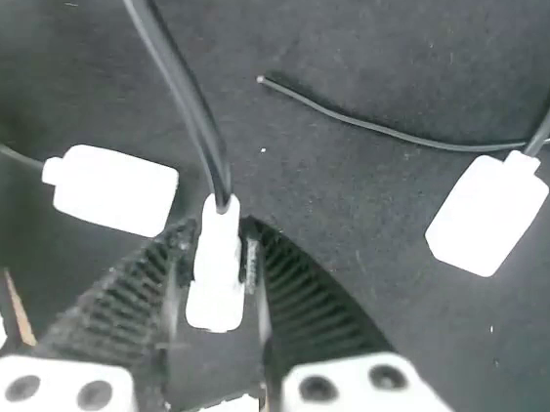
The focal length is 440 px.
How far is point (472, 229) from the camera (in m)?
0.195
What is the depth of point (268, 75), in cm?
19.0
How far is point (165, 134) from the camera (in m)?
0.204
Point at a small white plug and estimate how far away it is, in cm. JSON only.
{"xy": [214, 309], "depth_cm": 12.5}
